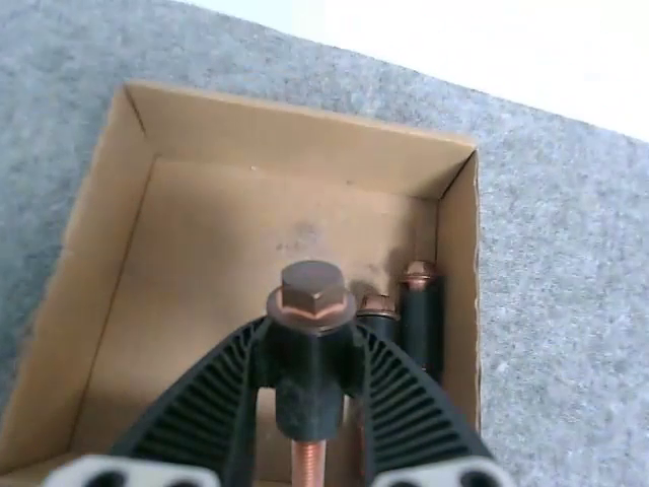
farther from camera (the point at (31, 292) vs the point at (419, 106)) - the point at (419, 106)
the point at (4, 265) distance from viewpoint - 8.2 inches
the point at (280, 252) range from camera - 8.8 inches
